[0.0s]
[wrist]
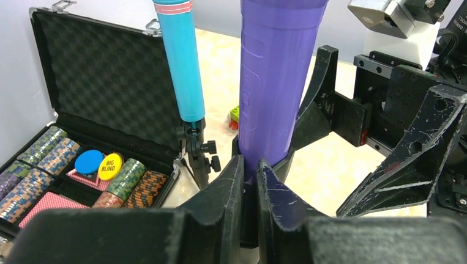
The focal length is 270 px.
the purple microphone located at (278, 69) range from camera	11.6 cm
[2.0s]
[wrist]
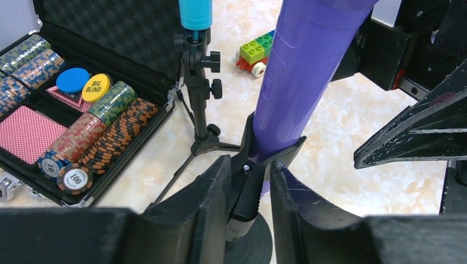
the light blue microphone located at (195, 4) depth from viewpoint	24.9 cm
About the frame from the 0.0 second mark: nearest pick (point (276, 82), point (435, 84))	Point (276, 82)
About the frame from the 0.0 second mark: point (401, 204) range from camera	20.9 cm
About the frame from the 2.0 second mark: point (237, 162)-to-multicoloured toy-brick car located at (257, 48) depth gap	29.7 cm
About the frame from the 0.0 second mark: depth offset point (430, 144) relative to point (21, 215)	13.7 cm
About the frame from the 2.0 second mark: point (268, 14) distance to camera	58.4 cm
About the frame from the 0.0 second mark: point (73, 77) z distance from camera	50.6 cm
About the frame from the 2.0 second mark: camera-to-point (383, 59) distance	21.6 cm
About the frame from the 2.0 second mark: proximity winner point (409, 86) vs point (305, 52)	Point (305, 52)
